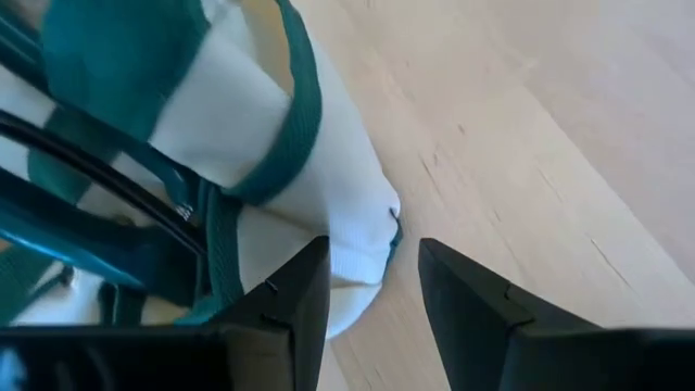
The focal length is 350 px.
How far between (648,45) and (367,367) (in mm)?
187

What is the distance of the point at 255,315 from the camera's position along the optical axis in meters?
0.061

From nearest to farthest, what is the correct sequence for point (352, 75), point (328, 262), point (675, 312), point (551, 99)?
point (328, 262) < point (675, 312) < point (551, 99) < point (352, 75)

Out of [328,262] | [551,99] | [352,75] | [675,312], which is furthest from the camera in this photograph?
[352,75]

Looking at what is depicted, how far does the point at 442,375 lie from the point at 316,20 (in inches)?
8.03

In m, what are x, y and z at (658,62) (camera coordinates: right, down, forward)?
(0.131, -0.055, 0.147)

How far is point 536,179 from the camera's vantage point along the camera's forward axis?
6.07 inches

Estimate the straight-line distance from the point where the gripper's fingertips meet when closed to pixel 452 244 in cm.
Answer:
6.5

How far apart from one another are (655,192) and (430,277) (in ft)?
0.364

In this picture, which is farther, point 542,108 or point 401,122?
point 401,122

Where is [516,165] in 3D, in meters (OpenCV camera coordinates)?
(0.077, -0.013, 0.158)

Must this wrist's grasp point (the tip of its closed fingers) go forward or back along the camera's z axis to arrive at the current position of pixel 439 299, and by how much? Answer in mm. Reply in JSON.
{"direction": "back", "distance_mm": 20}

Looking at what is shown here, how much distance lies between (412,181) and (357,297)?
2.42 inches

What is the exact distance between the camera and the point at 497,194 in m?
0.159

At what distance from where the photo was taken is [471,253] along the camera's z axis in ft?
0.517

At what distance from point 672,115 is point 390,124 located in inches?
4.60

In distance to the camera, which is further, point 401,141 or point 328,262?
point 401,141

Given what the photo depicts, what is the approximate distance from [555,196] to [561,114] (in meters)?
0.037

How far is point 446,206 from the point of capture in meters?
0.166

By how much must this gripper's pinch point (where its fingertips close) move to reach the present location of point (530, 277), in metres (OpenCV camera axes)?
(0.067, 0.017, 0.038)

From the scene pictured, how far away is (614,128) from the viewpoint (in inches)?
5.80

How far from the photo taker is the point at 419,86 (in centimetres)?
18.3

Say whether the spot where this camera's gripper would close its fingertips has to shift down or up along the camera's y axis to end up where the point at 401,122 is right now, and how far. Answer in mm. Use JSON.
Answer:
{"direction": "up", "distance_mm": 55}

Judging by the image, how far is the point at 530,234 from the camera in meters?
0.151

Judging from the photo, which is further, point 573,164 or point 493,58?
point 493,58

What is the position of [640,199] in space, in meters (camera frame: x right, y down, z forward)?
(0.117, 0.002, 0.139)

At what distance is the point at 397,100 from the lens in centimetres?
18.5
